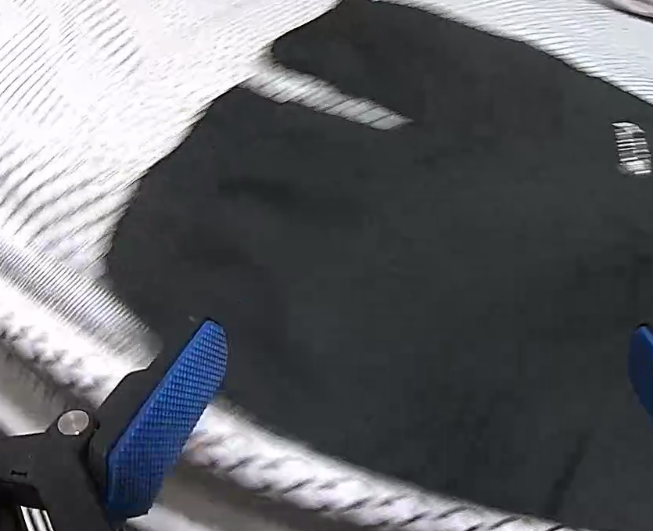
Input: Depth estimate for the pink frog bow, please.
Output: not in the image
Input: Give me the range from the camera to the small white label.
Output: 11.7 inches
